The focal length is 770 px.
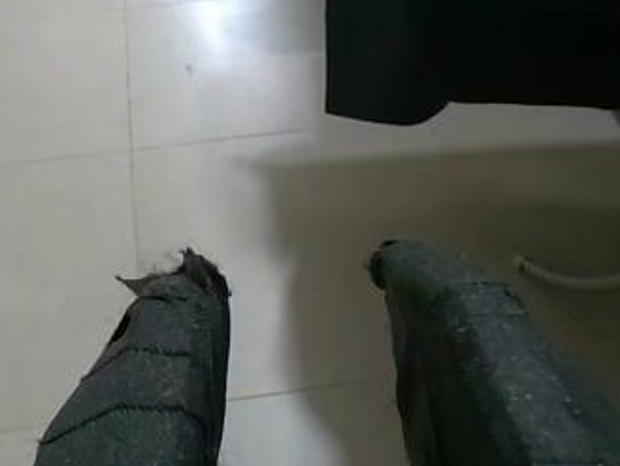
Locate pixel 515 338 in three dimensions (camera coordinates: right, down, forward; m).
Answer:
(0.020, 0.010, 0.075)

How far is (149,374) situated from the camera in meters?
0.073

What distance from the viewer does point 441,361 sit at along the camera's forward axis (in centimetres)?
8.1

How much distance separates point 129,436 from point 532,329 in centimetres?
4.0

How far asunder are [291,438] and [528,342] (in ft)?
2.874

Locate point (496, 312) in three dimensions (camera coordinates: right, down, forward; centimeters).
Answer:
(1.9, 0.8, 7.9)

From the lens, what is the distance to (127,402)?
6.9cm

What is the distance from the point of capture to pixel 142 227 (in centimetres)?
115.0

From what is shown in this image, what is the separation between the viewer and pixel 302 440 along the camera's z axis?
917mm

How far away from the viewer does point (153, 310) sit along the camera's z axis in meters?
0.084

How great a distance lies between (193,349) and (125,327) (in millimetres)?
13

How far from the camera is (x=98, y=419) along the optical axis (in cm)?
6.7

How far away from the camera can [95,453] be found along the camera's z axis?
6.4 cm

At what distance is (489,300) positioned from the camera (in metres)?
0.082

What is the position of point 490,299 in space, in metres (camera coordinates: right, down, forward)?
(0.019, 0.007, 0.082)
